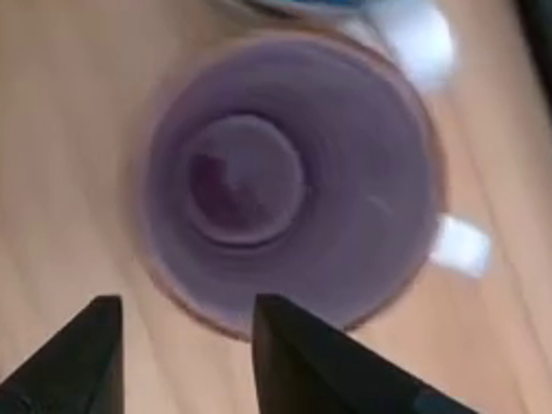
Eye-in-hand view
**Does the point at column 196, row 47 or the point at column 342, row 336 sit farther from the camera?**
point at column 196, row 47

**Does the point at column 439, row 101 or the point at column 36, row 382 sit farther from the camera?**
point at column 439, row 101

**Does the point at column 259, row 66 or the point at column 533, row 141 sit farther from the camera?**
point at column 533, row 141

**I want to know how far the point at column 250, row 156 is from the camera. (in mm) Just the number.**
298

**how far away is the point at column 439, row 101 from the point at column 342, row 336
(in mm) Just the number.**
240

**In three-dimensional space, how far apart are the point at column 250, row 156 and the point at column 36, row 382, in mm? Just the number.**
231

